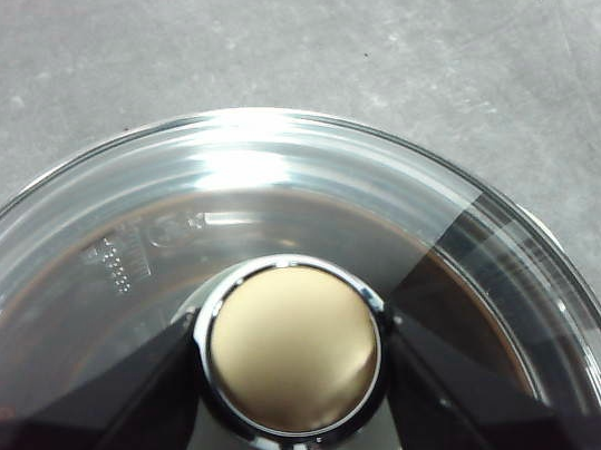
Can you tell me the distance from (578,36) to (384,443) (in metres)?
0.51

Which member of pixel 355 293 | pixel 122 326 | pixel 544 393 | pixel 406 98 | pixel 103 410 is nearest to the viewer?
pixel 103 410

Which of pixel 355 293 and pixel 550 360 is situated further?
pixel 550 360

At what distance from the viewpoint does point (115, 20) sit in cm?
44.9

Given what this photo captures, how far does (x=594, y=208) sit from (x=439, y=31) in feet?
0.70

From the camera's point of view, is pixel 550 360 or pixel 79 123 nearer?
pixel 550 360

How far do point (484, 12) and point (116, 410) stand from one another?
528 millimetres

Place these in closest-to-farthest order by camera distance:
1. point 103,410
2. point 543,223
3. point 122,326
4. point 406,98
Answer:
1. point 103,410
2. point 122,326
3. point 543,223
4. point 406,98

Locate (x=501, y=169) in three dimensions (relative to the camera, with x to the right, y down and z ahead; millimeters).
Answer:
(158, -44, 404)

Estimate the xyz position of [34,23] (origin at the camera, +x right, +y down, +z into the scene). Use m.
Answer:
(-0.232, -0.175, 0.438)

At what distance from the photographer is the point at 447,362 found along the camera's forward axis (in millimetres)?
99

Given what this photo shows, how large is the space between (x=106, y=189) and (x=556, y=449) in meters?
0.19

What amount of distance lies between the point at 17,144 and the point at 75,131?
0.04 m

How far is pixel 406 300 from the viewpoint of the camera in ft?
0.72

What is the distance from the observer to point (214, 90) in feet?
1.37

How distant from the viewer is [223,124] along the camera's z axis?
0.732 feet

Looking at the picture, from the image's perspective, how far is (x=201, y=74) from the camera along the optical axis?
0.42m

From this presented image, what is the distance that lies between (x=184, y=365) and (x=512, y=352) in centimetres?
13.6

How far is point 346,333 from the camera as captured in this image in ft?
0.41

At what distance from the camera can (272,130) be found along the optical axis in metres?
0.22

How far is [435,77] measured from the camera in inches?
17.75

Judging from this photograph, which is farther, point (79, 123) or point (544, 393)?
point (79, 123)

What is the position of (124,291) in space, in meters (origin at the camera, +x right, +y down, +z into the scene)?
(-0.074, 0.028, 0.212)
